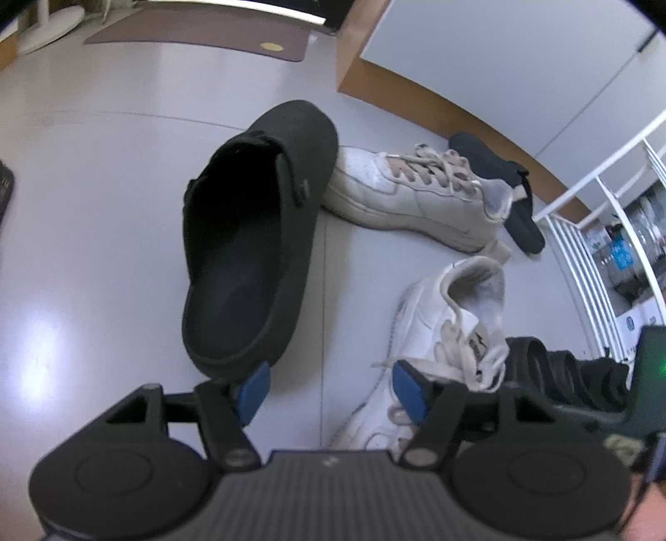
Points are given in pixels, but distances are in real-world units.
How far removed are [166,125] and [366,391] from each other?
1.223ft

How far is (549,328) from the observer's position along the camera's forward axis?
0.416 meters

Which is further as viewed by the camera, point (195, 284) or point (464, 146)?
point (464, 146)

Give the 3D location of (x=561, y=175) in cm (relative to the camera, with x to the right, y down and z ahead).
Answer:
(56.7, -28.5, 56.1)

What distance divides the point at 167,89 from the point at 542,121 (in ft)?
2.254

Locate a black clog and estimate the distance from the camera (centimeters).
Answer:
(250,253), 23.0 centimeters

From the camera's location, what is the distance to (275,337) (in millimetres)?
177

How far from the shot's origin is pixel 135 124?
277 millimetres

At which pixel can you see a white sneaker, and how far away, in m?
[416,199], 0.307 m

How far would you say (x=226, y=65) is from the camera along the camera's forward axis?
395 millimetres

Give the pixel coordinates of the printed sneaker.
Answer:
(441, 333)

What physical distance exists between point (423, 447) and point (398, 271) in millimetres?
274

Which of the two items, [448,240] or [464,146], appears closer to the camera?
[448,240]

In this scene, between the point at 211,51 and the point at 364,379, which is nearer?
the point at 364,379

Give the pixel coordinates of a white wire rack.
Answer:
[583, 249]

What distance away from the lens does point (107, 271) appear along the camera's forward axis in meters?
0.206

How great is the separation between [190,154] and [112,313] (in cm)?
19.4

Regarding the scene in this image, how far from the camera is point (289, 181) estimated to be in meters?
0.181

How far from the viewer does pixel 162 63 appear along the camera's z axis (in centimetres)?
34.3

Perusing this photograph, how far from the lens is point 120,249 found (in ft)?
0.718

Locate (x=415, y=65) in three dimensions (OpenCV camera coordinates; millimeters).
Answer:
(142, -385, 404)
